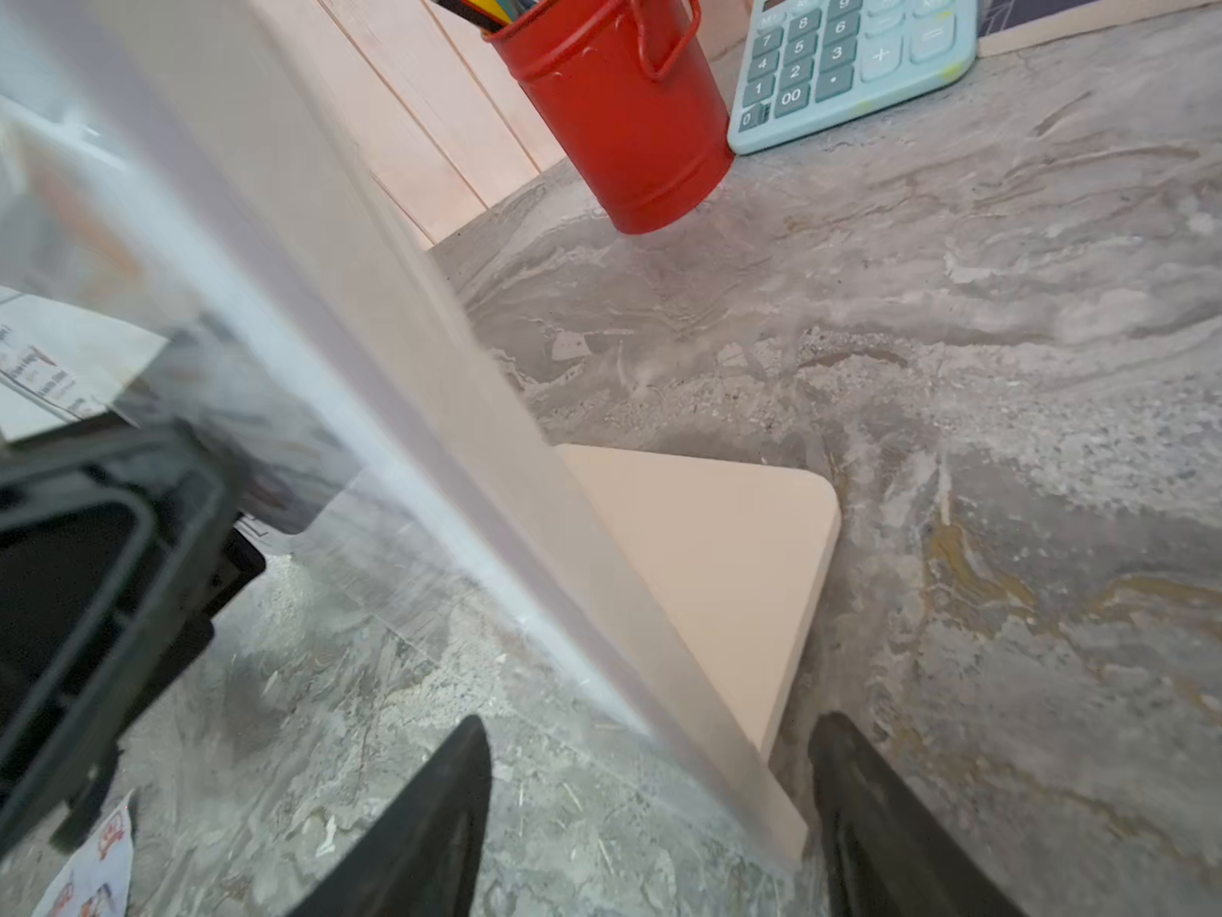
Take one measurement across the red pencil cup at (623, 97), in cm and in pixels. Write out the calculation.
Actual size: about 8.4 cm
Endpoints: (560, 142), (698, 46)
Size in the image = sqrt((698 - 560)^2 + (142 - 46)^2) = 168 px
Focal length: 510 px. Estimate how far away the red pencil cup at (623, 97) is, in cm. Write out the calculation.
Depth = focal length * actual size / size in the image = 510 * 8.4 / 168 = 25.5 cm
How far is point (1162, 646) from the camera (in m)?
0.118
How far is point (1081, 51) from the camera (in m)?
0.207
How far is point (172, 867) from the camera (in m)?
0.272
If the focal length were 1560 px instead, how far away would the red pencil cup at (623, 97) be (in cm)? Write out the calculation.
Depth = focal length * actual size / size in the image = 1560 * 8.4 / 168 = 78.0 cm
